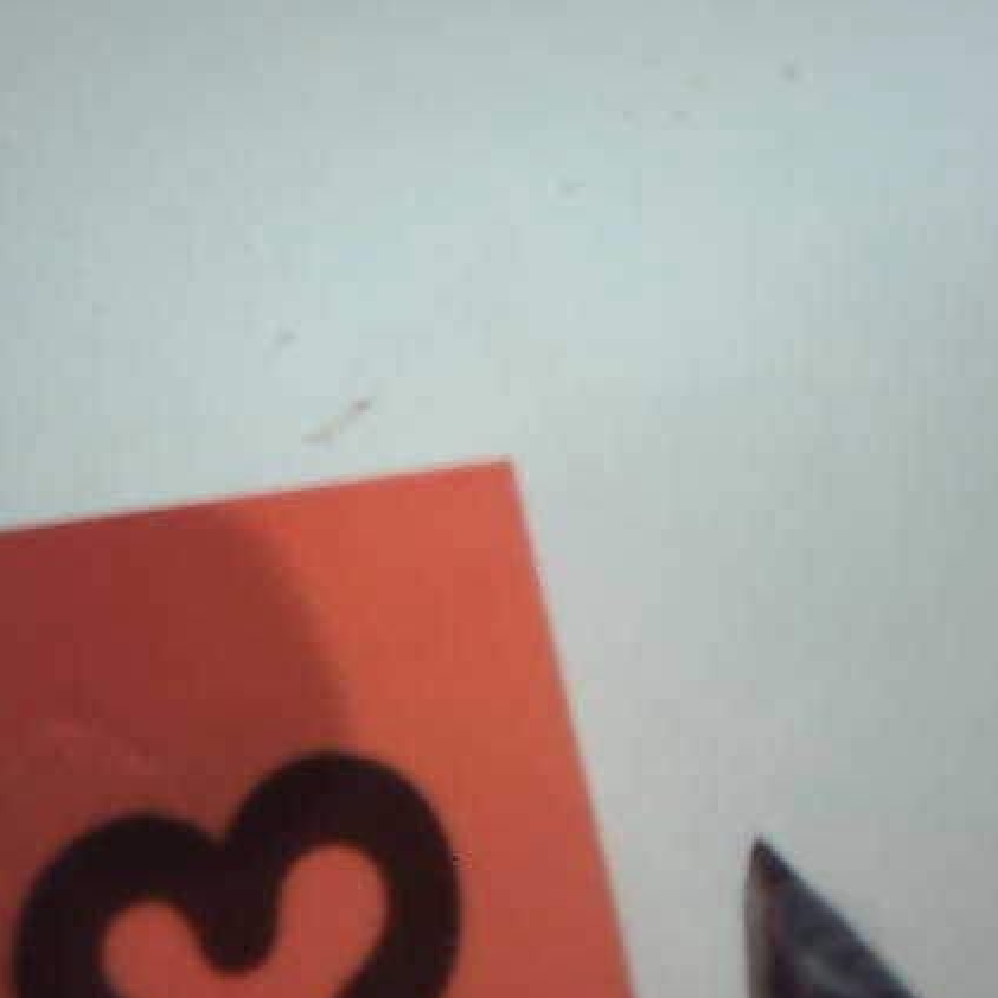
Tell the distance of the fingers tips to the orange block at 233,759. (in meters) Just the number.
0.023

